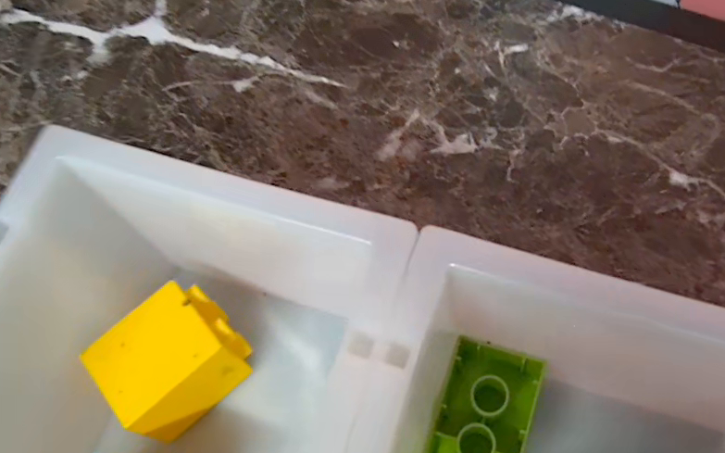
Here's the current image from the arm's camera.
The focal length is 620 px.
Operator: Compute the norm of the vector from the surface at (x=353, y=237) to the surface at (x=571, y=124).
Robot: Approximately 5.5 in.
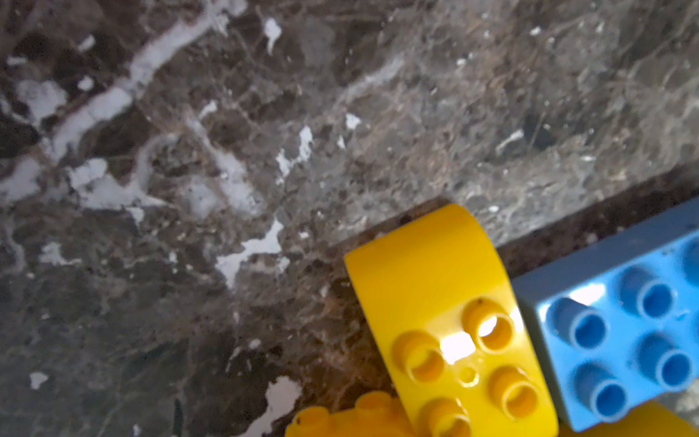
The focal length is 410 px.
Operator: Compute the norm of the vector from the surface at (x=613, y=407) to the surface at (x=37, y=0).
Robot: Approximately 6.1 in.
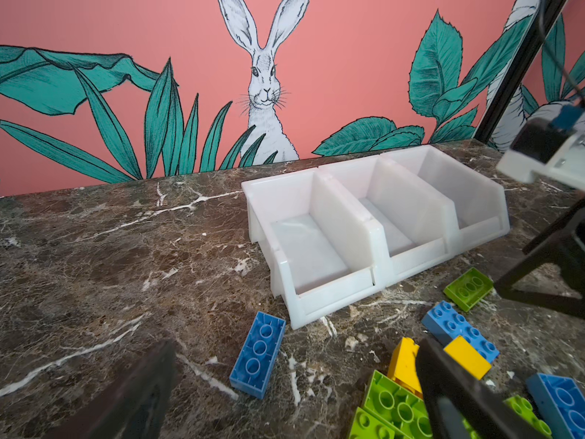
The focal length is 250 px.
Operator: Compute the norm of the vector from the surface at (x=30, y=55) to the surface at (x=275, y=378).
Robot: Approximately 20.5 in.
